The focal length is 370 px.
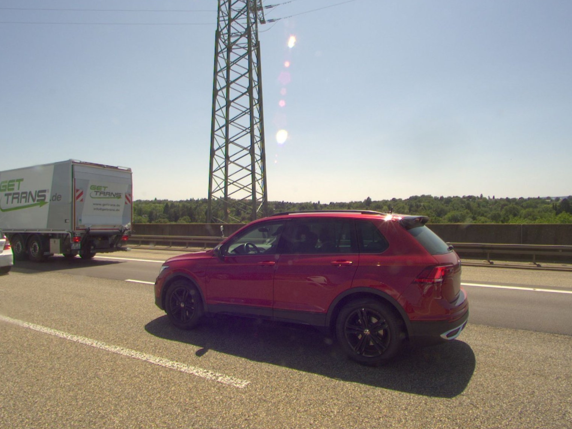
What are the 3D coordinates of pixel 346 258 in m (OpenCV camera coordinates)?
(0.66, 0.47, 4.11)

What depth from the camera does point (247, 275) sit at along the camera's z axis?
4589 millimetres

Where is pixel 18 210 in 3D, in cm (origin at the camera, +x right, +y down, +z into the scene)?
(-1087, -17, 1435)

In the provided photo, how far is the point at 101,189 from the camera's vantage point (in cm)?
1343

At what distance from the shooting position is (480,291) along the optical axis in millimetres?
8468

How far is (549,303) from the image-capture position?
7.21m

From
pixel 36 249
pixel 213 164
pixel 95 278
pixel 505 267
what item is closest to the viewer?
pixel 95 278

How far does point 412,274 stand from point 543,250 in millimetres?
11319

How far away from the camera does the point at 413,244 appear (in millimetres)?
3948

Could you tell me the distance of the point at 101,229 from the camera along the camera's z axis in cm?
1349

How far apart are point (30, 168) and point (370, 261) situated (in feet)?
49.1

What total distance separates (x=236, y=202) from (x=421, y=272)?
44106mm

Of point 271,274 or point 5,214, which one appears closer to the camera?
point 271,274

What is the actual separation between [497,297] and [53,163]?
14.3m

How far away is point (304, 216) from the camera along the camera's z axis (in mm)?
4568

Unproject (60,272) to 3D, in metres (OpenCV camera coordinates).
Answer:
(-6.87, 1.71, 10.82)

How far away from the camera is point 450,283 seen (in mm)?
3812

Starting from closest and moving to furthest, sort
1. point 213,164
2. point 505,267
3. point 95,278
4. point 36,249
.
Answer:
point 95,278
point 505,267
point 36,249
point 213,164

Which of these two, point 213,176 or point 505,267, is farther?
point 213,176

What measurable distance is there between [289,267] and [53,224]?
485 inches

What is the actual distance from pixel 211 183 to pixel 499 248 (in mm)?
38809

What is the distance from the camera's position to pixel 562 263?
42.6 ft

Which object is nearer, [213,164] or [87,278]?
[87,278]
